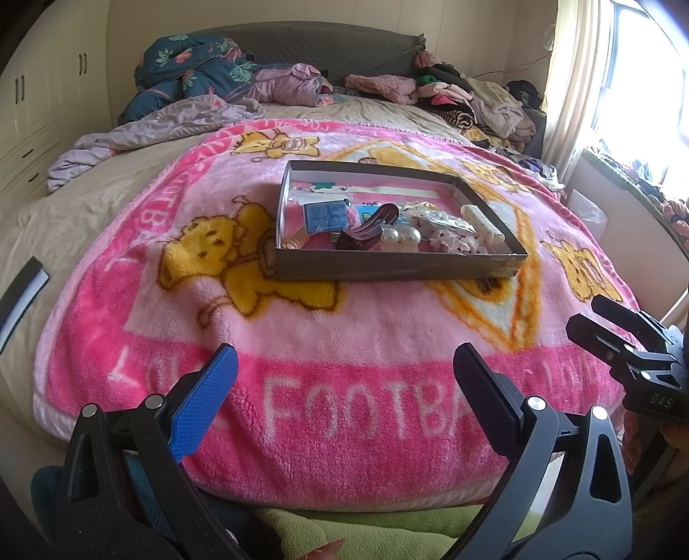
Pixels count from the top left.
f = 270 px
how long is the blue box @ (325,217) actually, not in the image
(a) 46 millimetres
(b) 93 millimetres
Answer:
(a) 46 millimetres
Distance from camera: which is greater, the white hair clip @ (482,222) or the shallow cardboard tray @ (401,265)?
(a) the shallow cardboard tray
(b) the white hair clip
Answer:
(b) the white hair clip
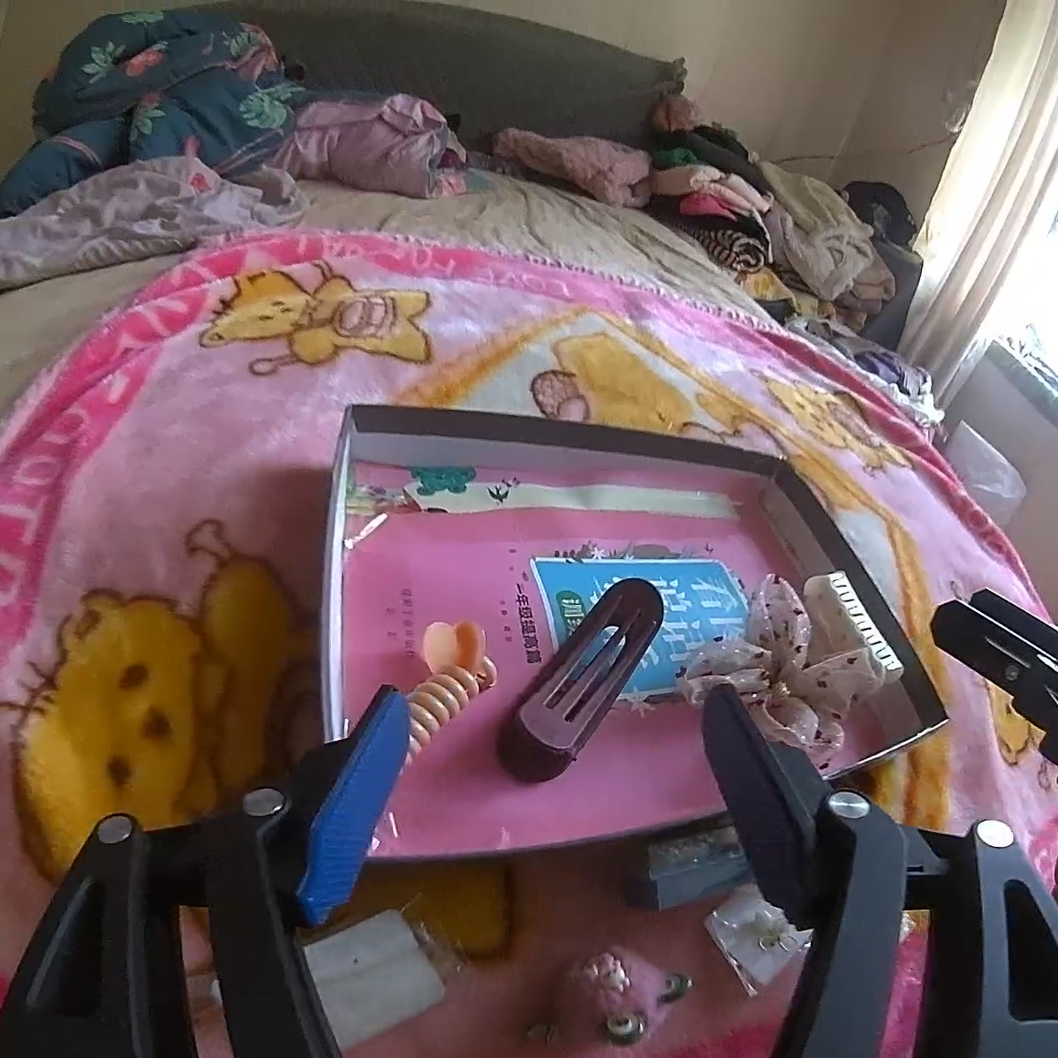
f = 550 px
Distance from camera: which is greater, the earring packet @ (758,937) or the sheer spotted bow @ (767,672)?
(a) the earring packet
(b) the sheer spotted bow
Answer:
(b) the sheer spotted bow
